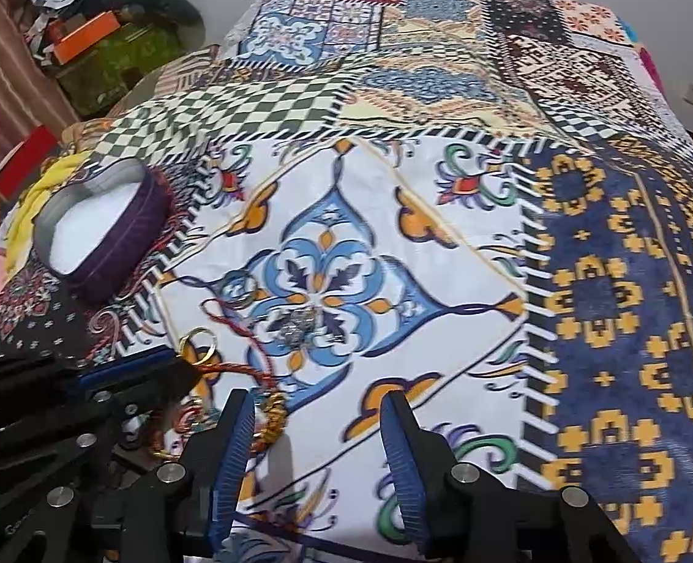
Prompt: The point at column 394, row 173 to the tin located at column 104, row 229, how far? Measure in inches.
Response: Somewhere around 7 inches.

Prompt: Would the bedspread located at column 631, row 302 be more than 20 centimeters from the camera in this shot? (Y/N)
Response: N.

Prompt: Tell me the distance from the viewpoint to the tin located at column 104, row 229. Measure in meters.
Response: Approximately 0.20 meters.

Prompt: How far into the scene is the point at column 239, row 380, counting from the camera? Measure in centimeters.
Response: Roughly 16 centimeters from the viewpoint.

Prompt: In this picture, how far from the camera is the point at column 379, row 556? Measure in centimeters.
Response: I'd estimate 9 centimeters.

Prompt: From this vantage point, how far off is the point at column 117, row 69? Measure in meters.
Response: 1.13 meters, roughly.

